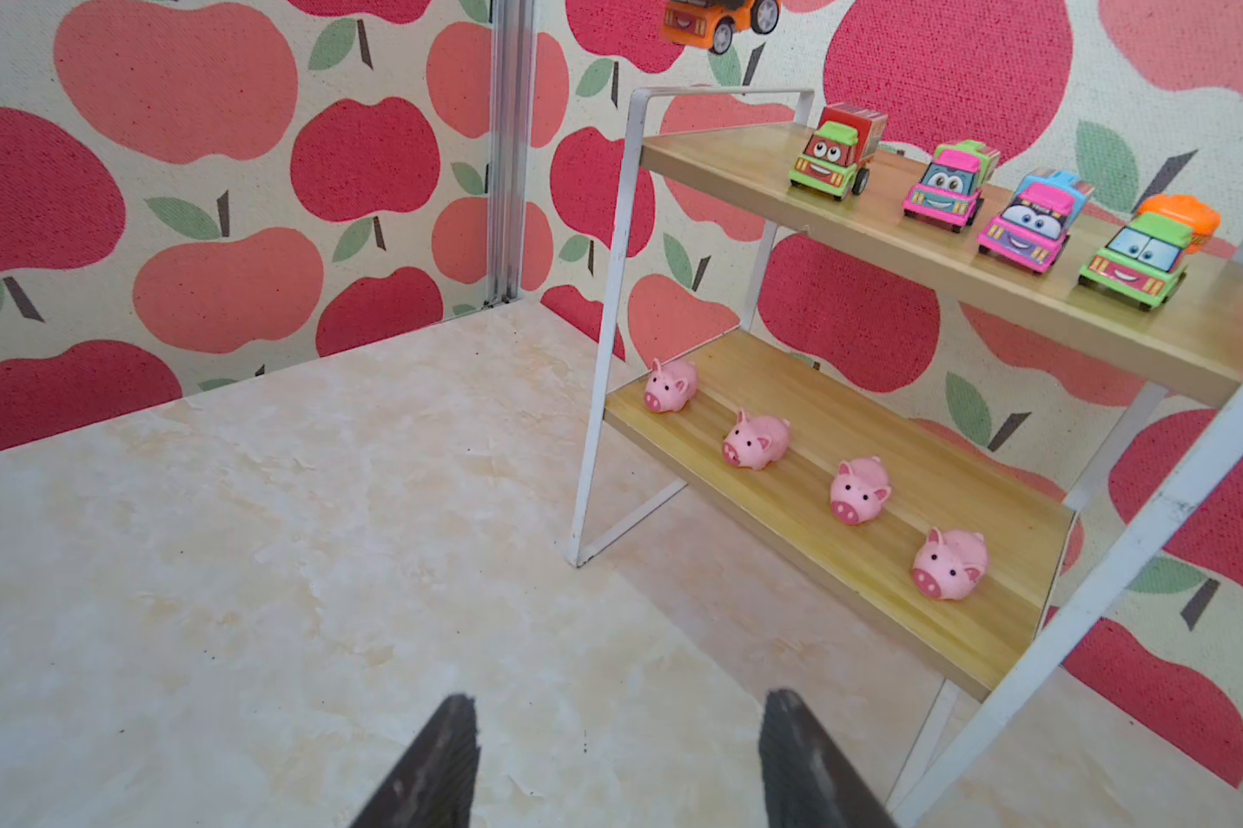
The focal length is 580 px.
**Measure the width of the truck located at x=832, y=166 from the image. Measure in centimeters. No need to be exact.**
roughly 3 cm

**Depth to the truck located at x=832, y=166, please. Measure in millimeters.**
roughly 289 mm

